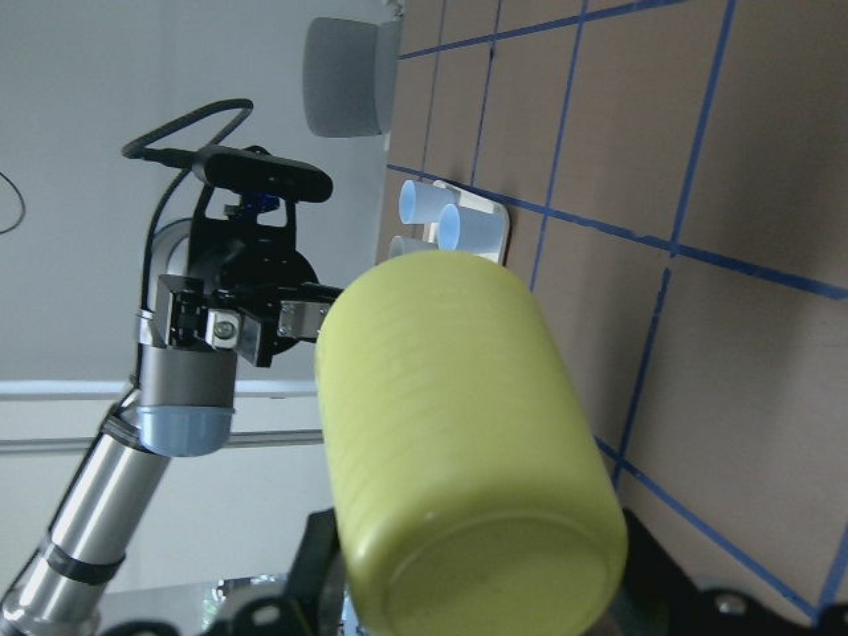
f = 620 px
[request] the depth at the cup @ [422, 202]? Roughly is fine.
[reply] about 105 cm
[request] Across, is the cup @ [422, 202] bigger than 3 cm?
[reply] yes
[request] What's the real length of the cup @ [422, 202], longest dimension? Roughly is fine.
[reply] about 10 cm
